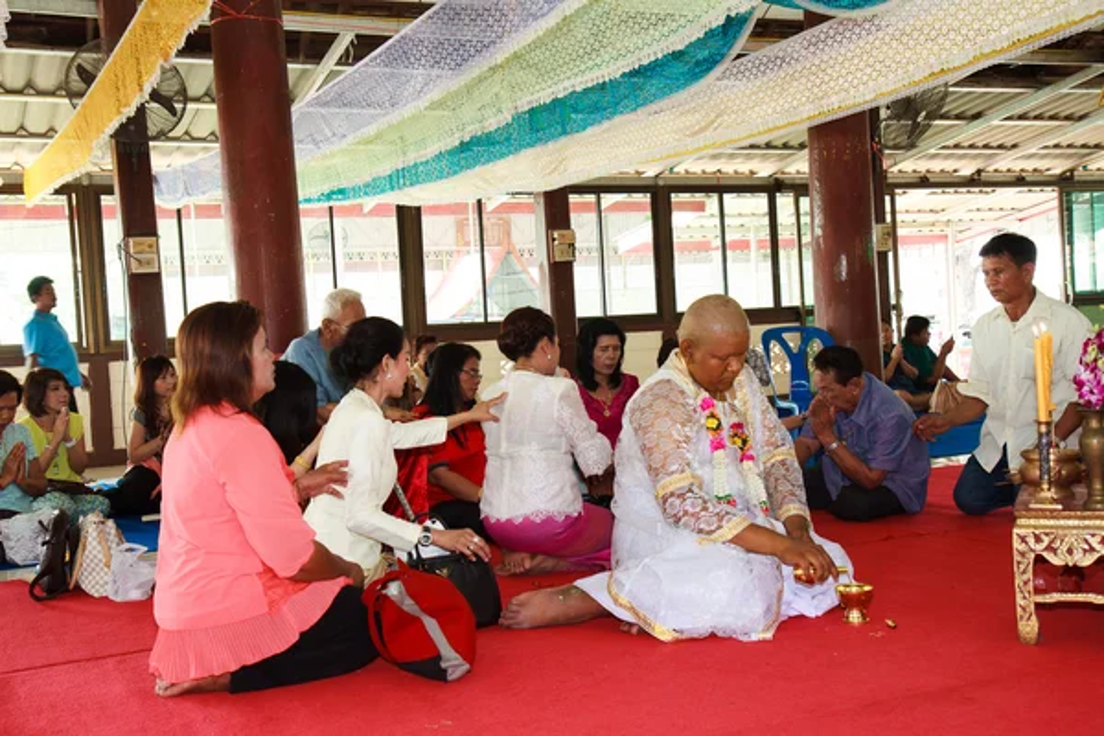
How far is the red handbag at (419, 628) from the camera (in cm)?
284.8
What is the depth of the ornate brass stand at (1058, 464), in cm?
289.5
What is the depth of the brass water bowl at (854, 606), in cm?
291.4
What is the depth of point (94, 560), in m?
4.281
